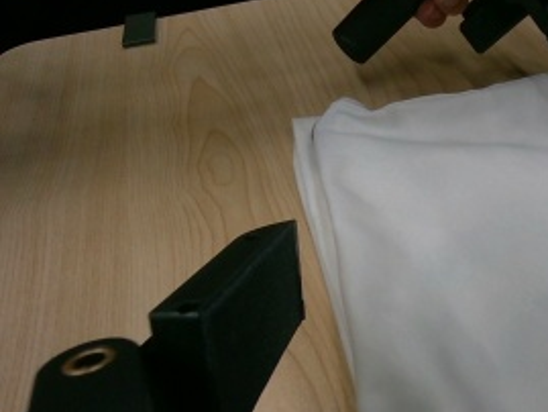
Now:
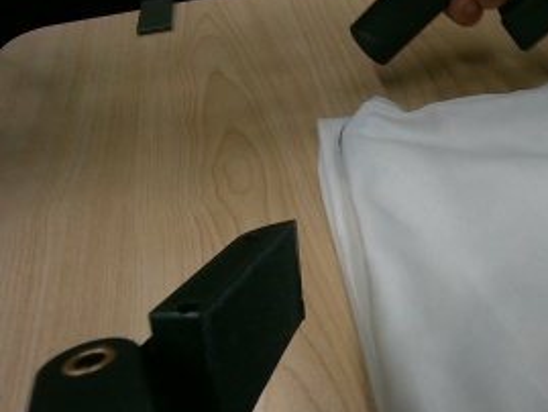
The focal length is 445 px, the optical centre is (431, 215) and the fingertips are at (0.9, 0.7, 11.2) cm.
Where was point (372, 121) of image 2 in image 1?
[340, 118]
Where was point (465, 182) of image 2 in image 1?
[423, 169]
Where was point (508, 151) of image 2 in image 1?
[461, 142]
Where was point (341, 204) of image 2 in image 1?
[313, 190]
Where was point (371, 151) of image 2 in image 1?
[340, 145]
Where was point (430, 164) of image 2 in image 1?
[393, 154]
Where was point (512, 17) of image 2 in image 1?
[469, 24]
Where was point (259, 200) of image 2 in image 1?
[241, 191]
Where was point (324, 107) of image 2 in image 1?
[299, 108]
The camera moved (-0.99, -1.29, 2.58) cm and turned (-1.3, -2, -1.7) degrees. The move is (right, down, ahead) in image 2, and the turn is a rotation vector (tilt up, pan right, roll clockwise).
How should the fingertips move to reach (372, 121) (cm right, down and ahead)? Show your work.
Match in image 1: (340, 118)
Lens distortion: small
With the camera's turn undone = (340, 118) rotated by (1.3, 2, 1.7) degrees = (359, 106)
Disparity in y = 106 - 121 = -15 px
Pixels from centre = 106 - 215 = -109 px
Depth = (focal length · move down - pixels from centre · move ahead) / disparity = (445 · (-1.29) - (-109) · 2.58) / (-15) = (-574.05 - (-281.22)) / (-15) = -292.83 / (-15) = 19.5 cm
Right of the camera = (x - centre x) · depth / focal length = (372 - 431) · 19.5 / 445 = -2.6 cm
Down from the camera = (y - centre y) · depth / focal length = (121 - 215) · 19.5 / 445 = -4.1 cm
From the fingertips = (right, down, depth) - fingertips = (-2.6, -4.1, 19.5) - (0.9, 0.7, 11.2) = (-3.5, -4.8, 8.3) cm
Would closing now pinch that exact spot? no
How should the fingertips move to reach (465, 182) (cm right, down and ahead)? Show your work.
Match in image 1: (423, 169)
Lens distortion: small
With the camera's turn undone = (423, 169) rotated by (1.3, 2, 1.7) degrees = (440, 159)
Disparity in x = 440 - 465 = -25 px
Pixels from centre = 440 - 431 = 9 px
Depth = (focal length · move right - pixels from centre · move ahead) / disparity = (445 · (-0.99) - 9 · 2.58) / (-25) = (-440.55 - 23.22) / (-25) = -463.77 / (-25) = 18.6 cm
Right of the camera = (x - centre x) · depth / focal length = (465 - 431) · 18.6 / 445 = 1.4 cm
Down from the camera = (y - centre y) · depth / focal length = (182 - 215) · 18.6 / 445 = -1.4 cm
From the fingertips = (right, down, depth) - fingertips = (1.4, -1.4, 18.6) - (0.9, 0.7, 11.2) = (0.5, -2.1, 7.4) cm
Would closing now pinch that exact spot? no
